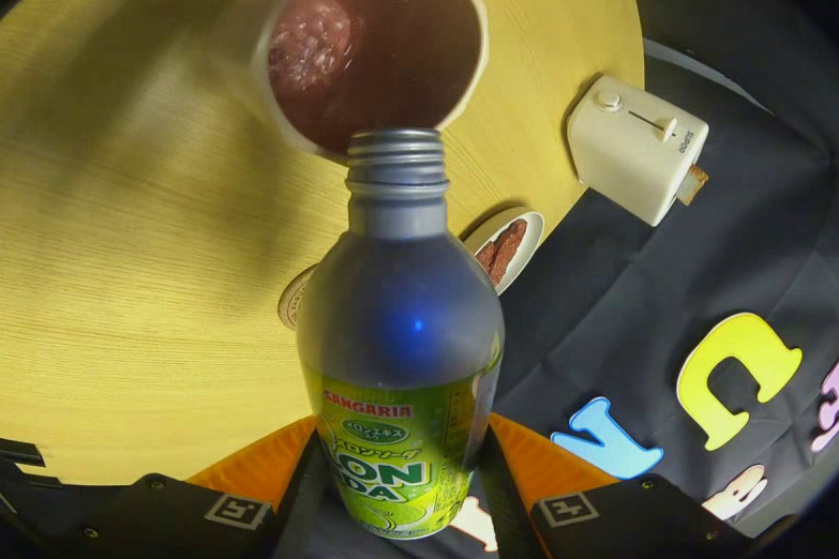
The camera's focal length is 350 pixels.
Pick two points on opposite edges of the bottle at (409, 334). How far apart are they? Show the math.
Real size ~ 5.7 cm
Edges: (297, 334), (503, 334)
Size in the image = 503 - 297 = 206 px
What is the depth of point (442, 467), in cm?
10.3
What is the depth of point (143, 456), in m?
0.290
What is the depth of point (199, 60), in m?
0.134
